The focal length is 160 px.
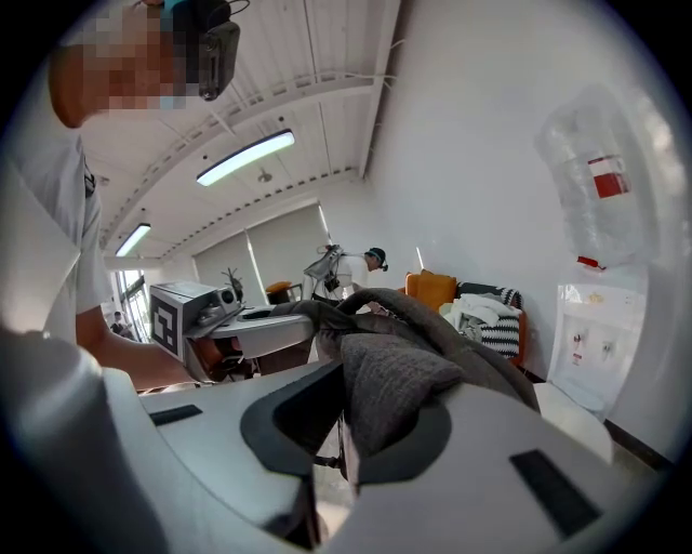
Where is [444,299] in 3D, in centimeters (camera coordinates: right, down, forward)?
(78.0, 16.9, 121.4)

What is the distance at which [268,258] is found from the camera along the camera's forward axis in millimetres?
2970

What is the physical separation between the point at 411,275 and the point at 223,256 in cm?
356.8

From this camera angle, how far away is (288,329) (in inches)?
5.51

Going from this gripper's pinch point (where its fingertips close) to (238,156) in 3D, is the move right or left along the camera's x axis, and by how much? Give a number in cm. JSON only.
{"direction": "left", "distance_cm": 105.0}

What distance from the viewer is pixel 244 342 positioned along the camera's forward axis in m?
0.127

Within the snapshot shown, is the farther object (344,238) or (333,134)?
(344,238)

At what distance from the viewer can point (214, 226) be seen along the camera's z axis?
2.695 m

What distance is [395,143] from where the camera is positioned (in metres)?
1.436

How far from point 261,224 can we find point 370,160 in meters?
2.339

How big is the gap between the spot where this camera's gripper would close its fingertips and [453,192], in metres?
1.346

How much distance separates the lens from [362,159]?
220.3 cm

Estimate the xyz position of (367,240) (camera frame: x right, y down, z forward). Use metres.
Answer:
(0.309, -0.651, 2.762)

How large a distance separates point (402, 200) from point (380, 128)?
98.0 centimetres

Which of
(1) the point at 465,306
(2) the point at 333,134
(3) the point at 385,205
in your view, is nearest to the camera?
(1) the point at 465,306

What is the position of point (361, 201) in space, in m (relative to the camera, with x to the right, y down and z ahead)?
(0.222, -1.365, 2.740)

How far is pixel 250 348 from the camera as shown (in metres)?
0.130

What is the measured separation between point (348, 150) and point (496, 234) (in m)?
2.371

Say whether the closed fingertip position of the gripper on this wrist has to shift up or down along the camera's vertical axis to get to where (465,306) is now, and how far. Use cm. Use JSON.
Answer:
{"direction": "down", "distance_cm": 10.8}

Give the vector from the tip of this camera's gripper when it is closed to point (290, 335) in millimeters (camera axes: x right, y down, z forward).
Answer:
(-47, 0, 34)

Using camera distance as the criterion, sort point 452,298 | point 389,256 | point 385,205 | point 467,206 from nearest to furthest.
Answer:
point 467,206, point 452,298, point 385,205, point 389,256

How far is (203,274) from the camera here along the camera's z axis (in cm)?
292.0

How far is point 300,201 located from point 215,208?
1523 mm

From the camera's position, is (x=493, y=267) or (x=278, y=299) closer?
(x=493, y=267)

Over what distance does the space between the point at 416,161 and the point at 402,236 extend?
103.8cm

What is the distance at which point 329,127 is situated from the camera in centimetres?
156.3

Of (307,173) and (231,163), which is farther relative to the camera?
(307,173)
